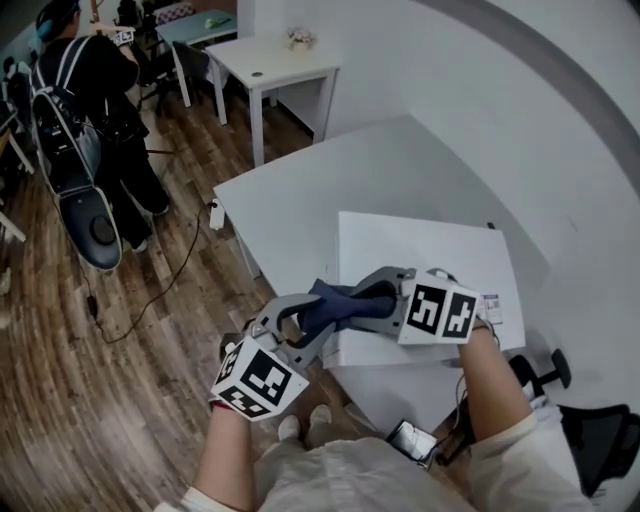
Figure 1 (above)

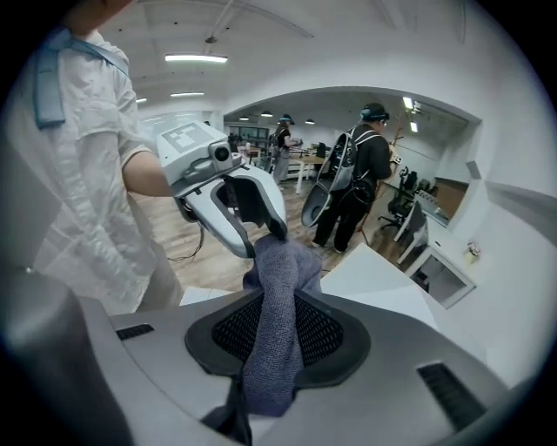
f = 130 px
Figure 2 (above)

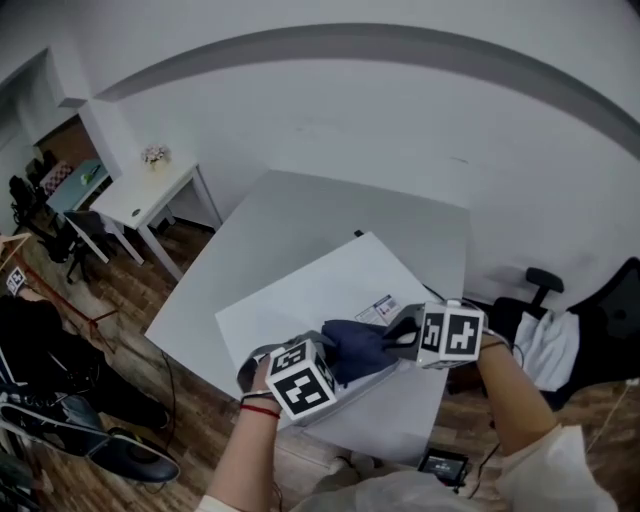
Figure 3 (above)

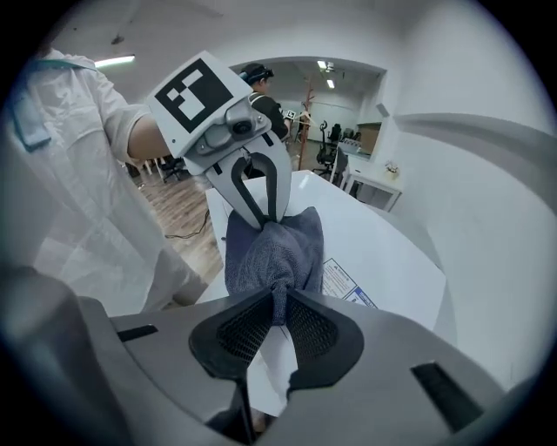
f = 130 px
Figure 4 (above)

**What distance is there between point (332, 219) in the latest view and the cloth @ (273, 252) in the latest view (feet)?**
0.5

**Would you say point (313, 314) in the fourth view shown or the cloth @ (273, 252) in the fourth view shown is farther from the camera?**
cloth @ (273, 252) in the fourth view shown

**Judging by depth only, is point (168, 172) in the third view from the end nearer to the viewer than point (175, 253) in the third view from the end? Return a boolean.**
true

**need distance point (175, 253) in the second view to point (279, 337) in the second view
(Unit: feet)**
5.9

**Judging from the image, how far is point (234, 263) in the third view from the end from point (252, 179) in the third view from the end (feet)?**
4.5

